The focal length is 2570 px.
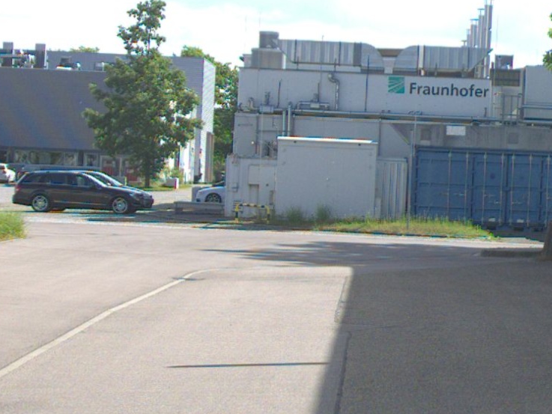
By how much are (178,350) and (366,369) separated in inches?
106

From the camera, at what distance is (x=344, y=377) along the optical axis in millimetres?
19758

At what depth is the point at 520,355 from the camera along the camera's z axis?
22.3 metres

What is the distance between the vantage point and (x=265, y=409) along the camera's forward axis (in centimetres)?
1704

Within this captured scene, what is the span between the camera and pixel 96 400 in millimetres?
17849

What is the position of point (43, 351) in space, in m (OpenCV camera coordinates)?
(-2.01, 1.24, 22.29)

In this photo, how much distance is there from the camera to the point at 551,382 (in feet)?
63.3

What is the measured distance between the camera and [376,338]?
961 inches

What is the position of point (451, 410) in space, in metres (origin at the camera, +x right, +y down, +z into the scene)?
(1.16, 1.34, 16.90)

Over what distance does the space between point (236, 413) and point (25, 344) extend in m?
6.70

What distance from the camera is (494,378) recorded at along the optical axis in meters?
19.7

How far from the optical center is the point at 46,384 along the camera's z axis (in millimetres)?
19162

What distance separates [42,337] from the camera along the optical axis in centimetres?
2410

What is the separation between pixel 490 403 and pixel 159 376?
10.9 ft

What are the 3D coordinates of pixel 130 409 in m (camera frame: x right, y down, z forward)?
(-0.97, 1.35, 17.24)
